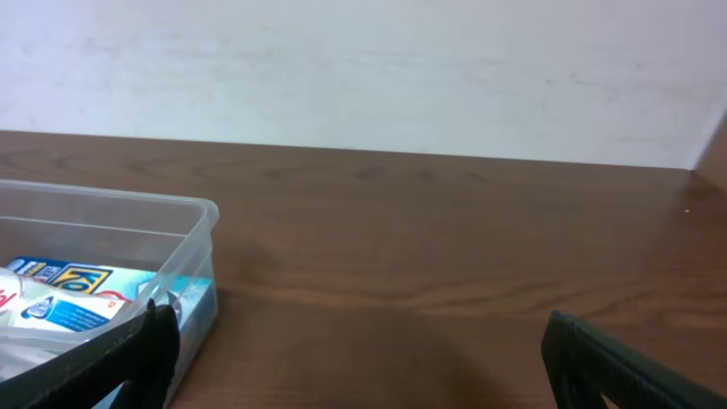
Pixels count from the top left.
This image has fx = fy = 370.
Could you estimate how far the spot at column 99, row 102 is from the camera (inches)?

23.0 in

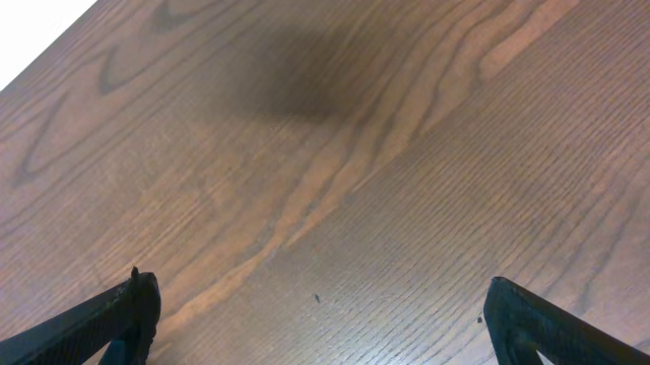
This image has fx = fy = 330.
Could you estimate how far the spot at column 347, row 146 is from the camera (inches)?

11.4 in

